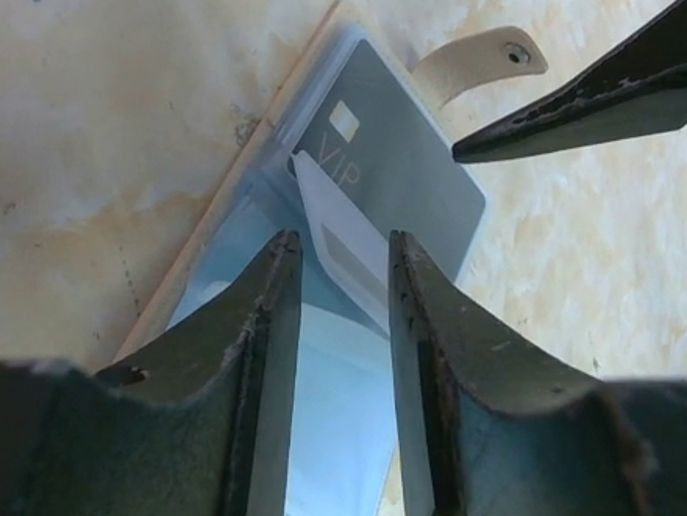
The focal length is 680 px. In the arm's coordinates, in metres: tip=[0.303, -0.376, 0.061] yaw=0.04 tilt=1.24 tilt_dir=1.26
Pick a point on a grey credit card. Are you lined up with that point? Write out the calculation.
Grey credit card: pixel (372, 141)
Where the gripper would land if lowered straight down: (218, 257)
Offset right in the image ≈ 0.048 m
Offset up in the image ≈ 0.038 m
Image right, in the arm's axes = (cos(yaw), sin(yaw)) = (cos(0.04), sin(0.04)) = (0.999, 0.040)
Image up, in the arm's axes = (-sin(yaw), cos(yaw)) = (-0.040, 0.999)
Move = offset right × image right + offset up × image up = 0.048 × (0.999, 0.040) + 0.038 × (-0.040, 0.999) = (0.046, 0.040) m
New position = tip + move = (0.303, -0.376) + (0.046, 0.040) = (0.349, -0.336) m
Length of the move = √(0.046² + 0.040²) = 0.061 m
Lined up (within 0.02 m)? 0.061 ≥ 0.02, so no
